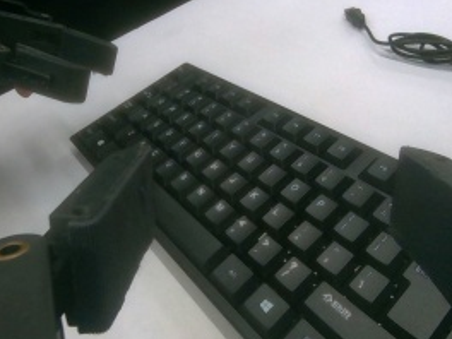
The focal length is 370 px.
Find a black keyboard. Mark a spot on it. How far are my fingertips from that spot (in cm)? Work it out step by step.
Where the fingertips would meet: at (268, 165), depth ≈ 11.2 cm
Black keyboard: at (276, 189), depth ≈ 21.8 cm
Ahead = object depth − fingertip depth = 21.8 − 11.2 = 10.6 cm
Right of the fingertips ≈ 1.3 cm
Down from the fingertips ≈ 2.0 cm
Straight-line distance = √(ahead² + right² + down²) = √(10.6² + 1.3² + 2.0²) = 10.9 cm
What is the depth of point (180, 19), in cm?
48.3
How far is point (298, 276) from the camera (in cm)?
17.5
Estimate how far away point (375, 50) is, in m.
0.338
